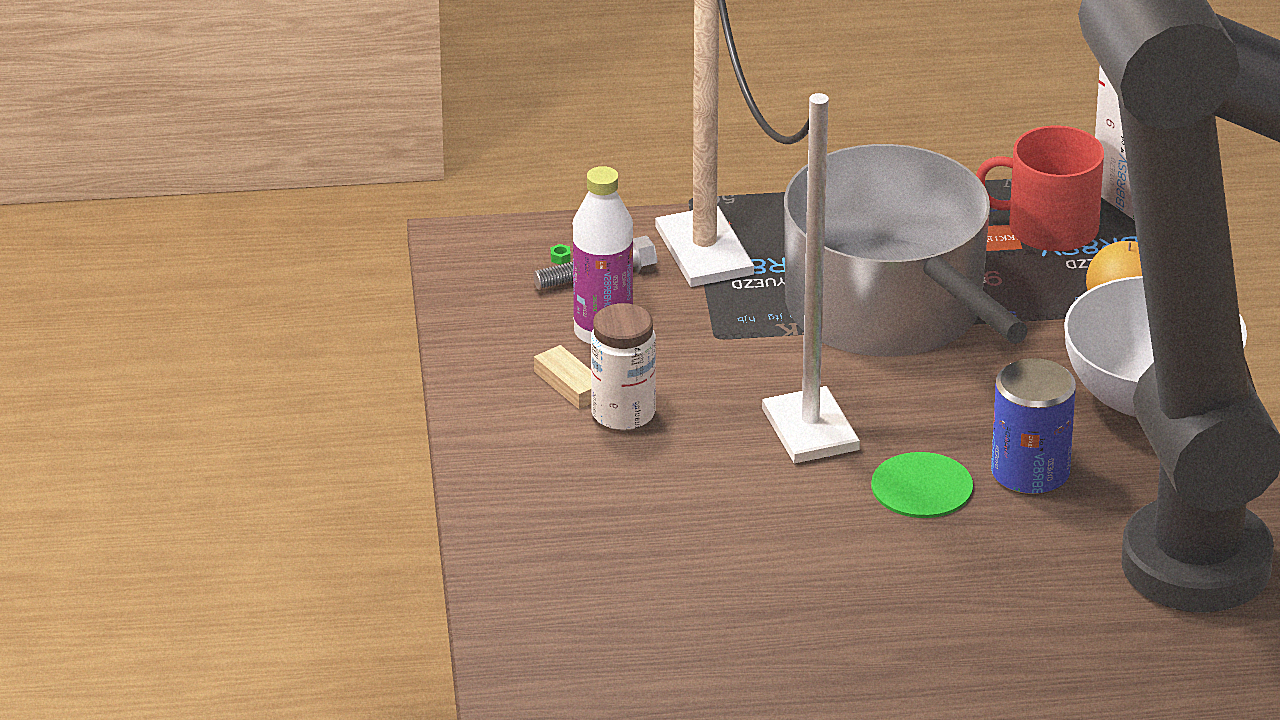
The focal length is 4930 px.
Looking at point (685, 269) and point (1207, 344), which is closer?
point (1207, 344)

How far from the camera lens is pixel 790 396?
471.0 cm

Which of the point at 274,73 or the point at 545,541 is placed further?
the point at 274,73

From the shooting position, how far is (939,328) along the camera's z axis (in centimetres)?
478.3

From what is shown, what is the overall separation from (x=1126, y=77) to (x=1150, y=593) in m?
0.589

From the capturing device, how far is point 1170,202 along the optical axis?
13.848ft

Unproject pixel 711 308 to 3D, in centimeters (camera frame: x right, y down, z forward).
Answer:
(7.0, -5.1, 484.9)

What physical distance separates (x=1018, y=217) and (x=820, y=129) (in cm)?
50.6

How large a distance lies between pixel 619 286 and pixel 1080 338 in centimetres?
44.6

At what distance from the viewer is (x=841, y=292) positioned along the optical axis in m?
4.752

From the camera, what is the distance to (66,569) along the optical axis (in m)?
5.544

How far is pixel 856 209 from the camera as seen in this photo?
491.2 centimetres

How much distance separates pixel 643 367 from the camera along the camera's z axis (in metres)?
4.649

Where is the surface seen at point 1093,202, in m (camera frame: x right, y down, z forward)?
(0.451, -0.157, 4.911)

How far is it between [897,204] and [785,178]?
4.112 feet

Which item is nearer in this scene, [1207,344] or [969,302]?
[1207,344]

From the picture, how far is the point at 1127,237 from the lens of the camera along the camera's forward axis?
194.70 inches
